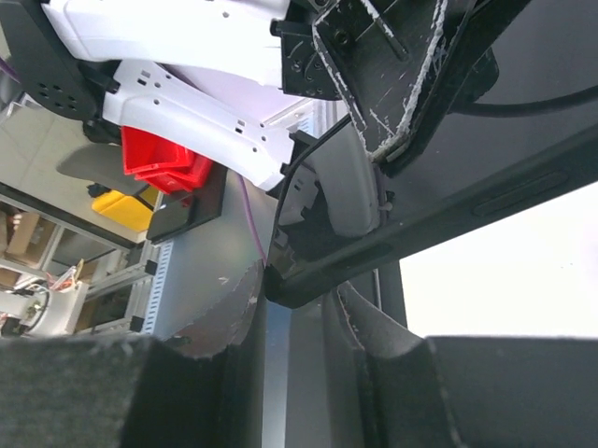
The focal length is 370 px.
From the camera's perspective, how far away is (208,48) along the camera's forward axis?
0.276 meters

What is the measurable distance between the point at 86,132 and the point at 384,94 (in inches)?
111.06

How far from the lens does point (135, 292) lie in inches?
31.48

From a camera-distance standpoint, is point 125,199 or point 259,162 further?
point 125,199

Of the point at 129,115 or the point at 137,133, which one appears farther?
the point at 137,133

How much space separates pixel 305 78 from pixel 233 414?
258 millimetres

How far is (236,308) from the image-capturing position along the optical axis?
97mm

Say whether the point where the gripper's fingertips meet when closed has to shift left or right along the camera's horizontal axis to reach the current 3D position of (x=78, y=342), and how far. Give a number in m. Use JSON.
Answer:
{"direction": "left", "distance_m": 0.020}

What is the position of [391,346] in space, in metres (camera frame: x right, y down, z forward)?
(0.018, 0.023, 0.070)

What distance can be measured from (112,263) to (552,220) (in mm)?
2832

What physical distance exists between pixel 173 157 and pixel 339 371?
73.4 centimetres

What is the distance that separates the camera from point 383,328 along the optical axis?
8.3cm

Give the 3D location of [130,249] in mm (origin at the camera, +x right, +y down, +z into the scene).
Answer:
(-1256, 156, 2686)

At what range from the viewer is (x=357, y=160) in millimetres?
115

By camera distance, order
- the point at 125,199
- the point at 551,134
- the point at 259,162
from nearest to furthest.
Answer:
the point at 551,134, the point at 259,162, the point at 125,199

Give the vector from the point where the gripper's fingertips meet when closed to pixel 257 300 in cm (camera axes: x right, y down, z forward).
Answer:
(-1.1, 0.3, -4.5)

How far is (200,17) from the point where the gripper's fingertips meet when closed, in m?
0.213

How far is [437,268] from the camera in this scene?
41.8 centimetres

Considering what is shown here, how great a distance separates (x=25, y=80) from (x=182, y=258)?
1.553 ft

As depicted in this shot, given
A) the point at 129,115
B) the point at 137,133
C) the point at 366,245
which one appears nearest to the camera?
the point at 366,245

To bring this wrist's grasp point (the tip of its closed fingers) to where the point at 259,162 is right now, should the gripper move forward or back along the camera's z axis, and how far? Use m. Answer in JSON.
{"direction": "forward", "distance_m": 0.262}

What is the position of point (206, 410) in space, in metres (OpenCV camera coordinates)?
(-0.014, 0.028, 0.056)

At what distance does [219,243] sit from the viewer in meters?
0.691

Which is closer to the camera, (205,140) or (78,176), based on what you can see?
(205,140)

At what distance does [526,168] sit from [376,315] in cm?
4.7

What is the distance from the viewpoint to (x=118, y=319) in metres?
0.779

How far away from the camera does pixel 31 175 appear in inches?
88.54
